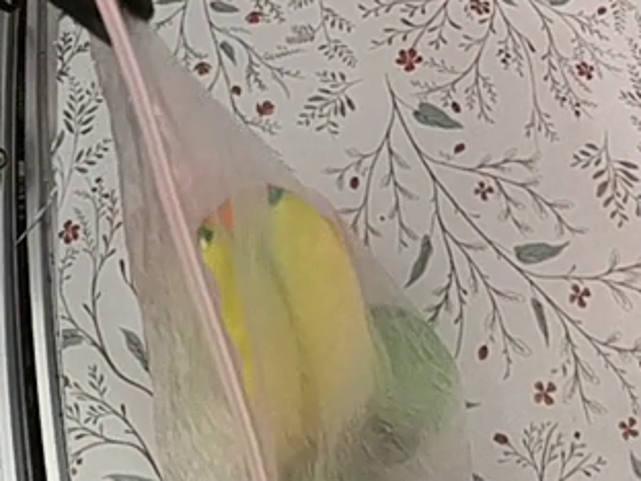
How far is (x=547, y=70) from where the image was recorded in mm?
458

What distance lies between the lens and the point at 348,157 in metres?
0.435

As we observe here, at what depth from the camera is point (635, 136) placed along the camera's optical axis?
43.6 centimetres

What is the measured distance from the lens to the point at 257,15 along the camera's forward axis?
1.590 ft

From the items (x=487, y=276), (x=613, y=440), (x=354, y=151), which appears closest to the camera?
(x=613, y=440)

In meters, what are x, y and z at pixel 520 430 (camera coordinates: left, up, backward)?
(-0.109, -0.104, -0.363)

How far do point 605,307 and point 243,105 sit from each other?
261mm

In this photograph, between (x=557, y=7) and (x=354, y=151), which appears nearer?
(x=354, y=151)

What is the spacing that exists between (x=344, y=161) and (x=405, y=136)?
0.043 m

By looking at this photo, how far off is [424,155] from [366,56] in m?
0.085

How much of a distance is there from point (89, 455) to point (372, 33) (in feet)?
1.085

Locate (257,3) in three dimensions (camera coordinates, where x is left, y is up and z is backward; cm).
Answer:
(4.5, 17.3, -49.0)

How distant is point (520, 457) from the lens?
0.357 meters

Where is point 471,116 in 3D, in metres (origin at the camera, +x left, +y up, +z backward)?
(-0.099, 0.080, -0.444)

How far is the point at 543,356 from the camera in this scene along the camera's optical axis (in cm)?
38.0

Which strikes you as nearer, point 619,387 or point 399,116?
point 619,387

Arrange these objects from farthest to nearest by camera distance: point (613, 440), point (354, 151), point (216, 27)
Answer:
point (216, 27) > point (354, 151) > point (613, 440)

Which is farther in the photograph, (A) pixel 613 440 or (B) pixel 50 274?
(B) pixel 50 274

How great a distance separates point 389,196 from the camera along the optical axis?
16.66 inches

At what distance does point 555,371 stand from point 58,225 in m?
0.312

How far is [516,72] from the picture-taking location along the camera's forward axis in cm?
45.8

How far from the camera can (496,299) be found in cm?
39.5

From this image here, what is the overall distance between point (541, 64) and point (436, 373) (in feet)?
0.751
